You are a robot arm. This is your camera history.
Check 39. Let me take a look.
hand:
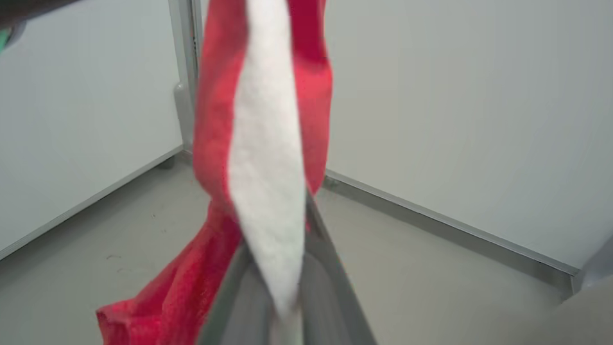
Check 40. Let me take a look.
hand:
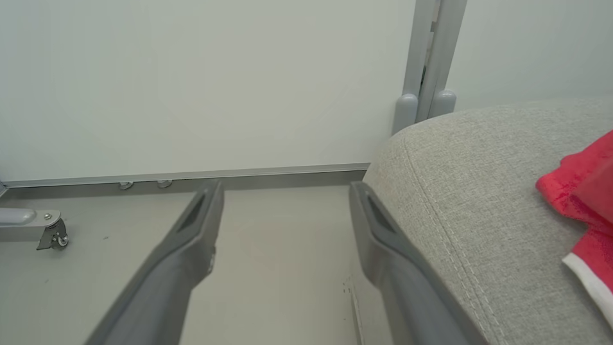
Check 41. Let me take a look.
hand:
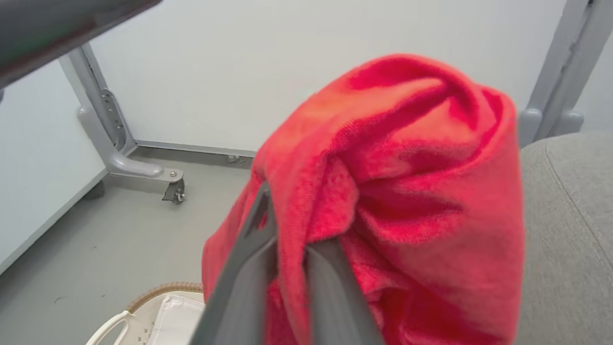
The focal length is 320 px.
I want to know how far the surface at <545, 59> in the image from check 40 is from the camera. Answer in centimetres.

roughly 57.0 cm

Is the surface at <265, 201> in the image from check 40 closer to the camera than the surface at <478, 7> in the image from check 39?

no

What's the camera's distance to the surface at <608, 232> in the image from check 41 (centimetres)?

roughly 26.3 cm

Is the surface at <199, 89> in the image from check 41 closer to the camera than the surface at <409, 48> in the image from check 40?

no

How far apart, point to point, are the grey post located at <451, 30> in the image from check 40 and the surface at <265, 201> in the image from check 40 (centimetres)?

roughly 48.7 cm

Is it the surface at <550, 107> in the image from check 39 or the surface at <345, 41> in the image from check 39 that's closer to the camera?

the surface at <550, 107> in the image from check 39

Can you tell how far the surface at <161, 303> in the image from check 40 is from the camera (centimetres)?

roughly 6.5 cm

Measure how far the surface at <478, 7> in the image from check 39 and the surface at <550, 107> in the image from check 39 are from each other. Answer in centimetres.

roughly 19.5 cm

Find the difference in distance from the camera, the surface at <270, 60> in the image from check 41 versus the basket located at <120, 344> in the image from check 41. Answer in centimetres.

roughly 25.0 cm

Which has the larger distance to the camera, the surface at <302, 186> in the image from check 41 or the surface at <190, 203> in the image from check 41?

the surface at <190, 203> in the image from check 41

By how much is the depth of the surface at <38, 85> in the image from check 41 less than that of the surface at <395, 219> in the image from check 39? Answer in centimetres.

24.9 cm

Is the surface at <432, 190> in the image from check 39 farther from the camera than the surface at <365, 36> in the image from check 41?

yes

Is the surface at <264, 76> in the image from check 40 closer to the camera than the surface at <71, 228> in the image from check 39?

yes

